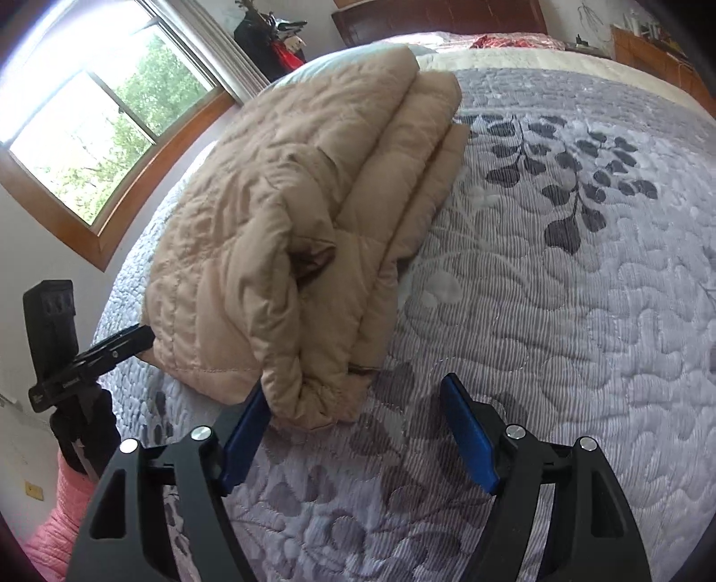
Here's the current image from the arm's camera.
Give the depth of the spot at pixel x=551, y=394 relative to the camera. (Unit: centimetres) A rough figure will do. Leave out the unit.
9
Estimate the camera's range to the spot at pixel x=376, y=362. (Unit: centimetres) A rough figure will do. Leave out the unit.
12
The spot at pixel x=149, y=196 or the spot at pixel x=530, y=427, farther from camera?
spot at pixel x=149, y=196
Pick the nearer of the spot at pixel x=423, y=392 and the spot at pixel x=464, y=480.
spot at pixel x=464, y=480
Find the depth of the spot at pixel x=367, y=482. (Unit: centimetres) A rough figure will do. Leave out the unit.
11
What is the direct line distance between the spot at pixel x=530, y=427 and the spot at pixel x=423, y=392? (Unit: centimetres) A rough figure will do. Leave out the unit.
5
